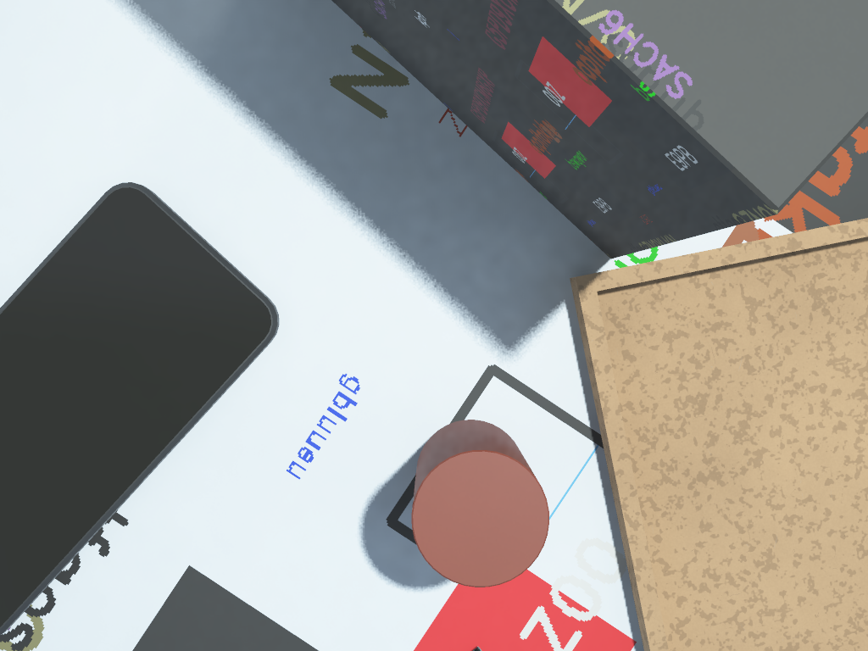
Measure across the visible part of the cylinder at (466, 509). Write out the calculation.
True size ≈ 3.8 cm
Edge pixels: (415, 540), (531, 471)
Apparent size = sqrt((531 - 415)^2 + (540 - 471)^2) = 135 px
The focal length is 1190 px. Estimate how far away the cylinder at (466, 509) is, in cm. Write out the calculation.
Distance from the camera = focal length * true size / apparent size = 1190 * 3.8 / 135 = 33.5 cm
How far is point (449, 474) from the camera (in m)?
0.331
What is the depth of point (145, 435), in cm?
41.2
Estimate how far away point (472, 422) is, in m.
0.409
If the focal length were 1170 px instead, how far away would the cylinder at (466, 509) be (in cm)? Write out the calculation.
Distance from the camera = focal length * true size / apparent size = 1170 * 3.8 / 135 = 32.9 cm
